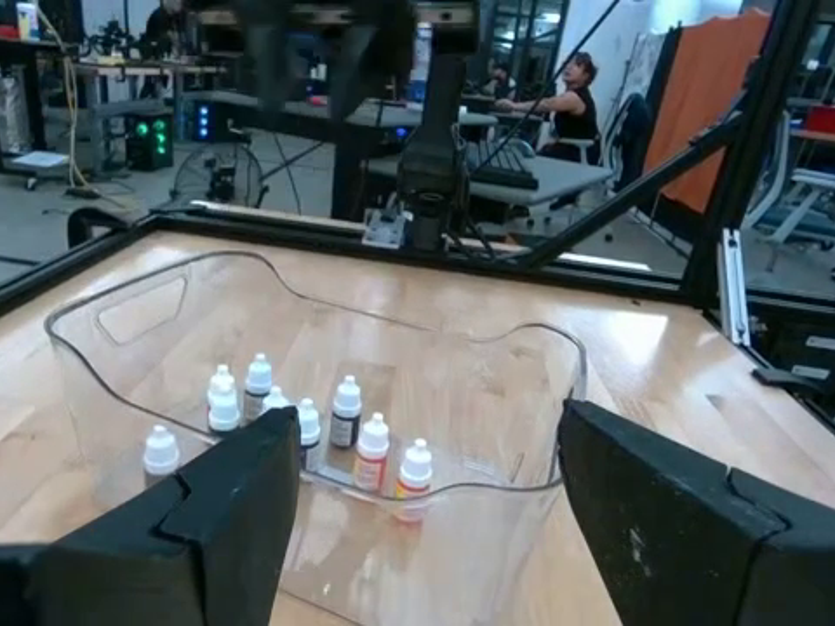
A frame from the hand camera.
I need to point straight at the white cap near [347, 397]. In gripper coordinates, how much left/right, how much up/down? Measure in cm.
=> Left: 2.8 centimetres, down: 12.0 centimetres.
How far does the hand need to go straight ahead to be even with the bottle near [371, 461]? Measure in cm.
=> 19.1 centimetres.
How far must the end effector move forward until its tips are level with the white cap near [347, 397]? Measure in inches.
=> 9.3 inches.
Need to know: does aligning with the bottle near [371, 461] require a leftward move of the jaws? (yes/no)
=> Yes.
